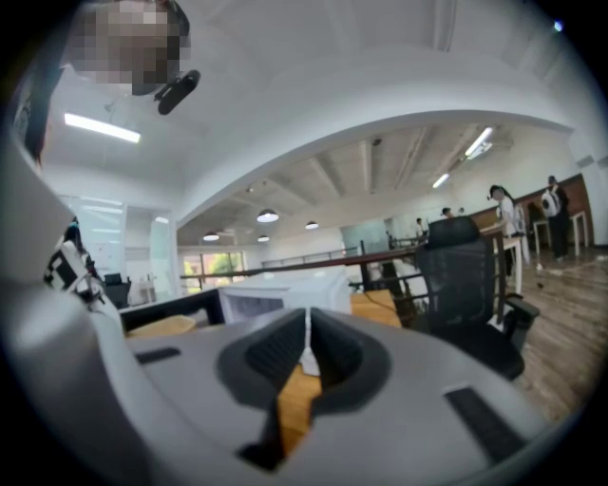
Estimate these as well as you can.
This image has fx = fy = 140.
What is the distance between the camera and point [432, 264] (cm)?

71.6 centimeters

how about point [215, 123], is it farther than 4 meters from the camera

No

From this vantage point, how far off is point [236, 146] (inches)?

69.6 inches

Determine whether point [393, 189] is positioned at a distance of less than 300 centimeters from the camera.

No

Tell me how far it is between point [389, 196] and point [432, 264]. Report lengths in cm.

571.8 centimeters

